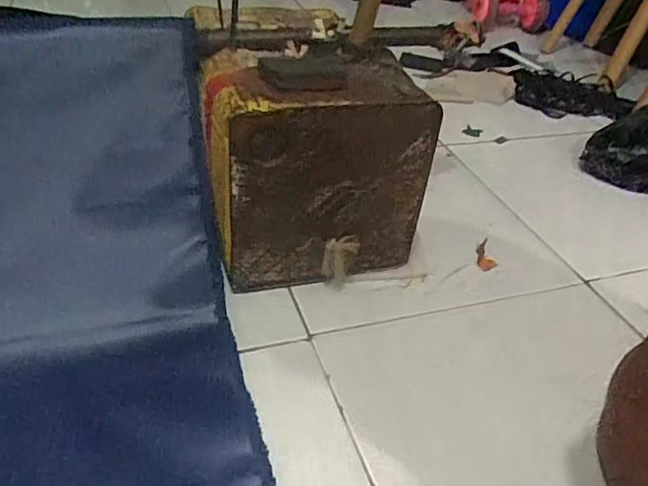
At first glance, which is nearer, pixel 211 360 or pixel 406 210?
pixel 211 360

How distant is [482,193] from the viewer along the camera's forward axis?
907 millimetres

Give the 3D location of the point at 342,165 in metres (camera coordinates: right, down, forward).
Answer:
(0.021, -0.084, 0.605)

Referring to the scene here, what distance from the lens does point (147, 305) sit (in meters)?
0.593

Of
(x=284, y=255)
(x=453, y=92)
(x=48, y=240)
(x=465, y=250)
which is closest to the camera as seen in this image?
(x=48, y=240)

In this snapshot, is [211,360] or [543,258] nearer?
[211,360]

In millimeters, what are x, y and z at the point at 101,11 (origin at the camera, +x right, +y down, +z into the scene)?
(-812, -844, 2024)

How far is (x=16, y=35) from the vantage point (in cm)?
58.4

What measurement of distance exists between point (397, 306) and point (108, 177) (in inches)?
14.26

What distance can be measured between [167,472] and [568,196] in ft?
3.015

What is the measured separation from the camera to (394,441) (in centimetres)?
53.3

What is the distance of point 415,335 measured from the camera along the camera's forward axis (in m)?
0.638

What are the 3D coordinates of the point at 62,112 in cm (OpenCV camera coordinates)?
(-27.3, -13.6, 58.1)

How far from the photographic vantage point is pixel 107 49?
59.6cm

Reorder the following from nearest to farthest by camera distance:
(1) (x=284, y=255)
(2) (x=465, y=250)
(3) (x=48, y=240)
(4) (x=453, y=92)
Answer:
(3) (x=48, y=240) < (1) (x=284, y=255) < (2) (x=465, y=250) < (4) (x=453, y=92)

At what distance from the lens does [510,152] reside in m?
1.071

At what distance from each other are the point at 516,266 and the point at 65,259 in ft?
1.847

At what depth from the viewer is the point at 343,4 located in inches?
70.08

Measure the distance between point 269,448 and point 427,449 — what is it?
15.2cm

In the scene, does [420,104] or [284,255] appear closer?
[420,104]

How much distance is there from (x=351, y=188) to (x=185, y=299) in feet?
0.718

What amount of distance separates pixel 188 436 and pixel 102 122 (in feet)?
1.098

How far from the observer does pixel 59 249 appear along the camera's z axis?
57.3cm
